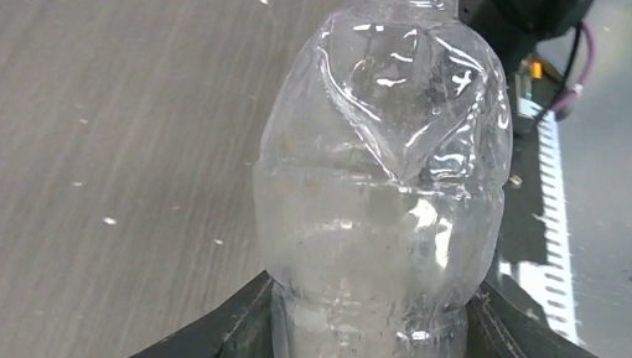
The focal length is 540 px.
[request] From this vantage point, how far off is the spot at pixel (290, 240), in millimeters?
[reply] 104
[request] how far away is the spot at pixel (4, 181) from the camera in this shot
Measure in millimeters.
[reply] 317
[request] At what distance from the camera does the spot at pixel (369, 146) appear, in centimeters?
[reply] 10.0
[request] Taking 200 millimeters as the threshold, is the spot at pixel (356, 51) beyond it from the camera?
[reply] no
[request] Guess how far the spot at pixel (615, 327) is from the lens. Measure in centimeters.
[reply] 38.5
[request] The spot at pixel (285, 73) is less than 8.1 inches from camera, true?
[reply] no
